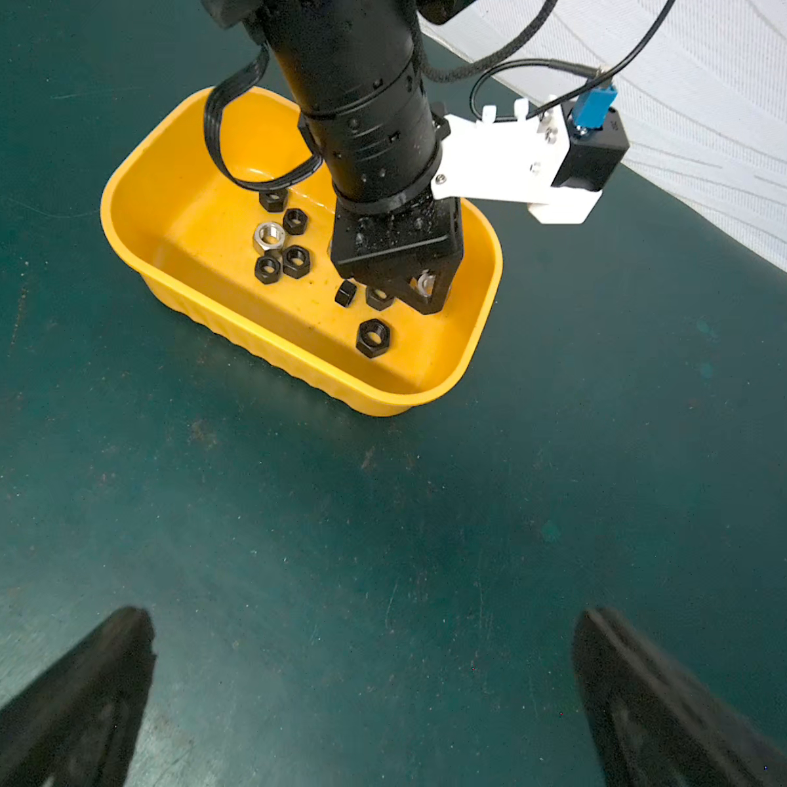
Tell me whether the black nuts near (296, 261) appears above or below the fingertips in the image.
above
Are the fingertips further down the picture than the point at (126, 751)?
no
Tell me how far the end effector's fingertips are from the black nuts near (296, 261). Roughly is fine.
30 centimeters
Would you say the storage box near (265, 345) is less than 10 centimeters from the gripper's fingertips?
no
